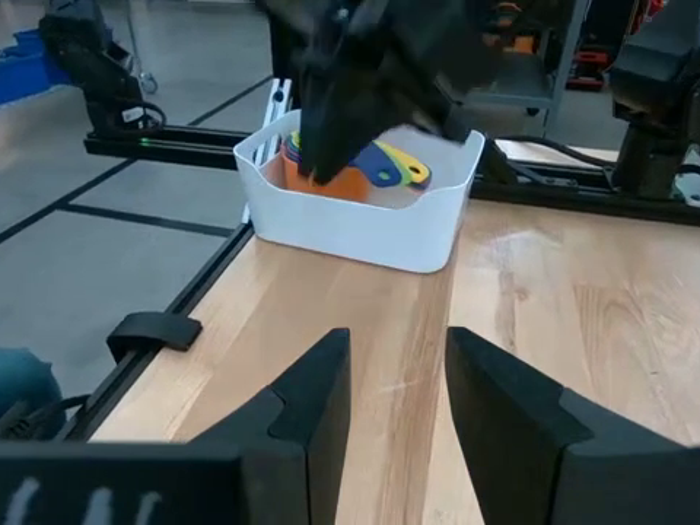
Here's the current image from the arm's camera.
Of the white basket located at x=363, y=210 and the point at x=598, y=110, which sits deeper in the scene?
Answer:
The point at x=598, y=110.
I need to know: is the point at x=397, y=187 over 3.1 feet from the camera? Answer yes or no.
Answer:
No.
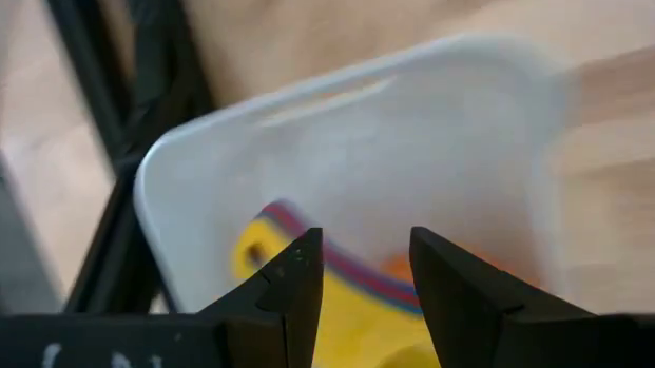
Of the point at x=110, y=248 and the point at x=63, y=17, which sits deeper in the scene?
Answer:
The point at x=63, y=17.
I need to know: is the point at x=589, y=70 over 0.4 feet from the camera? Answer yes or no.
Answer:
Yes.
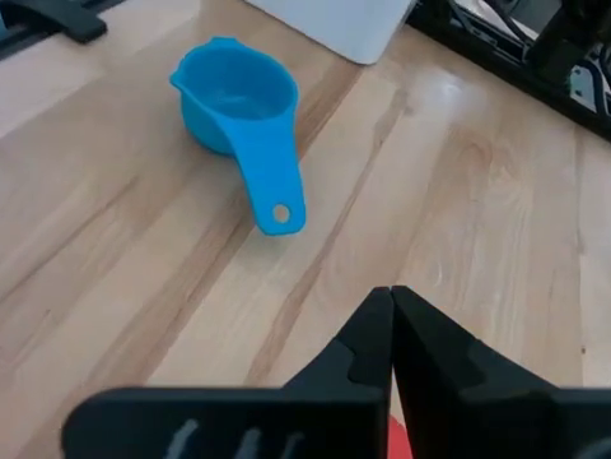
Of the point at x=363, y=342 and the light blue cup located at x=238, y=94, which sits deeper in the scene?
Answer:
The light blue cup located at x=238, y=94.
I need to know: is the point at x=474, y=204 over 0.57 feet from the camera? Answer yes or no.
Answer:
Yes.
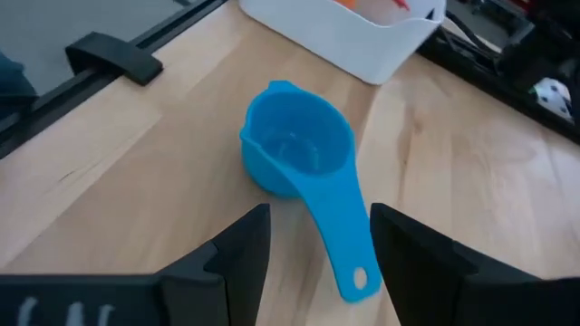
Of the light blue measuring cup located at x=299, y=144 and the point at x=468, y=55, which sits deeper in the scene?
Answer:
The point at x=468, y=55.
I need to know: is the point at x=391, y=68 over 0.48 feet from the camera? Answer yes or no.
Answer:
Yes.
